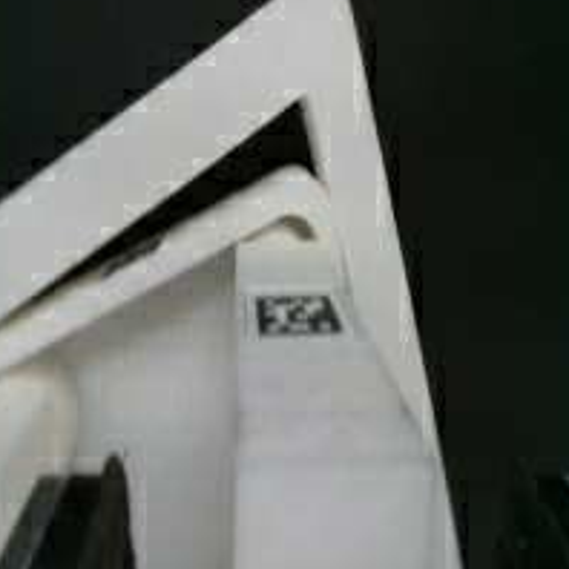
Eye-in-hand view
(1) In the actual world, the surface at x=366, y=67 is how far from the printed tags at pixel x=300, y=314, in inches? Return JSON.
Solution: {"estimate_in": 3.8}
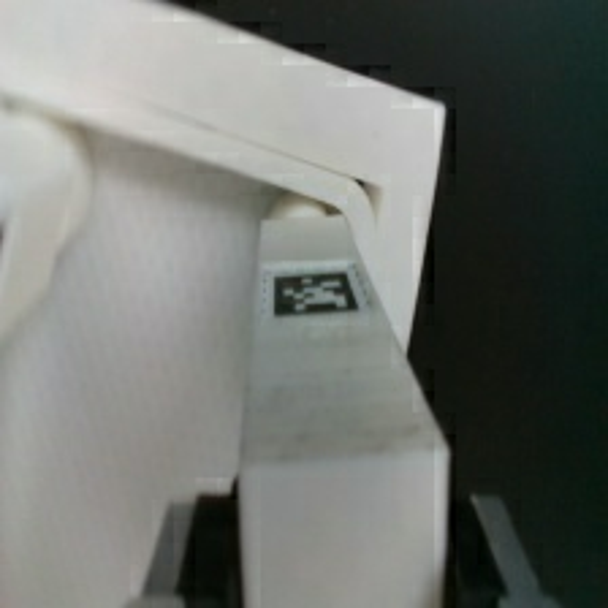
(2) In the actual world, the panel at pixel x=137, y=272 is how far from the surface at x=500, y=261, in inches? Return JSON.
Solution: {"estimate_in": 6.6}
